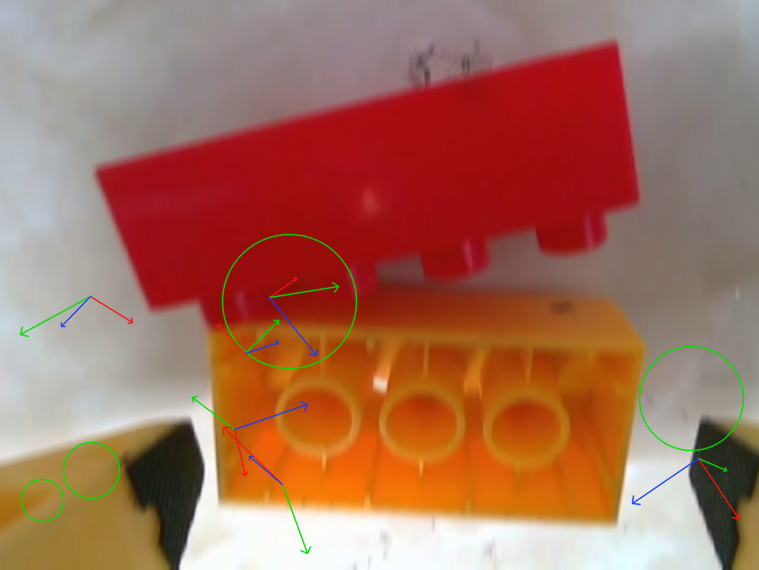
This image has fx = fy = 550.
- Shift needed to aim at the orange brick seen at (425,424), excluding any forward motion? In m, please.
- Left 0.004 metres and up 0.009 metres.
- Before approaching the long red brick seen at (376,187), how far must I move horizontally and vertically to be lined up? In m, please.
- Left 0.009 metres and up 0.050 metres.
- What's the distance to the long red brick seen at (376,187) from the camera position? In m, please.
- 0.065 metres.
